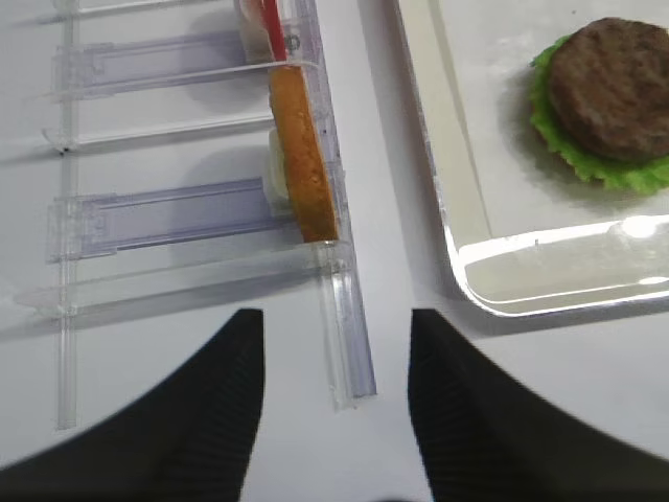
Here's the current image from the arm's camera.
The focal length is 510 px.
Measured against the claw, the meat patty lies right.
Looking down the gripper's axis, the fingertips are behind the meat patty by 8 inches.
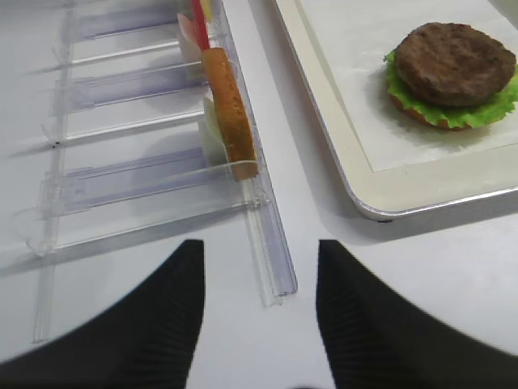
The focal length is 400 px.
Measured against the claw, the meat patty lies right.
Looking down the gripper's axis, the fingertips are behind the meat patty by 9 inches.
